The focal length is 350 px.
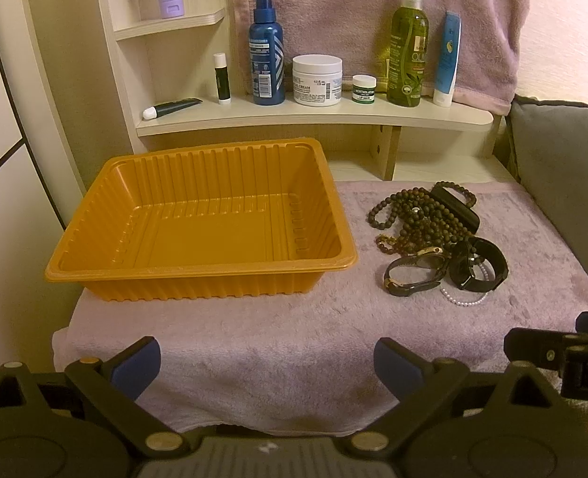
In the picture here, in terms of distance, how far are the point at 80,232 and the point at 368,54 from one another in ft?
1.36

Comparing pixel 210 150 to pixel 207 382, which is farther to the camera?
pixel 210 150

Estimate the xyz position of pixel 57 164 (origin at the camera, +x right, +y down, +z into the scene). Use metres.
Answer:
(-0.379, -0.126, 0.464)

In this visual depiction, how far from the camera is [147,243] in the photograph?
0.37 meters

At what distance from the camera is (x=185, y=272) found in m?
0.27

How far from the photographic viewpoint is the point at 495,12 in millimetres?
361

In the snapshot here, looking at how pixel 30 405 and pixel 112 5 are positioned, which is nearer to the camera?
pixel 30 405

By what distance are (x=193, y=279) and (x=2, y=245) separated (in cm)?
33.6

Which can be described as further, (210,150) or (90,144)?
(90,144)

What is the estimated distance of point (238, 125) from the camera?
406mm

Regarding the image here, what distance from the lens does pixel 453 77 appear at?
405 millimetres

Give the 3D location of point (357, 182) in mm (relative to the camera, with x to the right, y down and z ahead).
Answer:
(84, -74, 456)

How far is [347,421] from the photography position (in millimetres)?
316

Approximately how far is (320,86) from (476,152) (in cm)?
31.9

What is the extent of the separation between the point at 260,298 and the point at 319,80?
26.6cm

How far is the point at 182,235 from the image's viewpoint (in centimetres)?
37.9

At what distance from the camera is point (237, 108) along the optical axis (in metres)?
0.42
